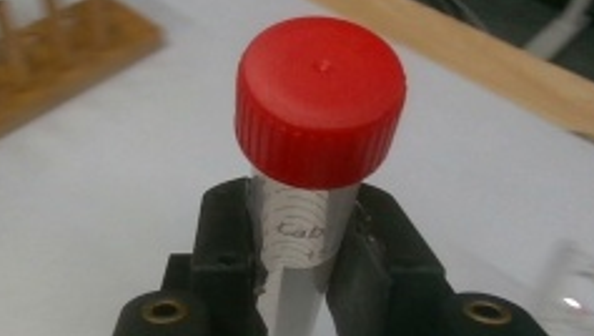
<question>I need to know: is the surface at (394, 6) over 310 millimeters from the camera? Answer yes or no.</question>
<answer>yes</answer>
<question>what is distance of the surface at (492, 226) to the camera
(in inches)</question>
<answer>Maybe 12 inches.</answer>
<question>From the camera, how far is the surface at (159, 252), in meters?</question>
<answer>Depth: 0.27 meters.</answer>
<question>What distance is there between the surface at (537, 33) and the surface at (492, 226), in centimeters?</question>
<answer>approx 148 centimeters</answer>
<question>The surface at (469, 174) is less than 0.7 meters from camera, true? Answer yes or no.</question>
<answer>yes</answer>
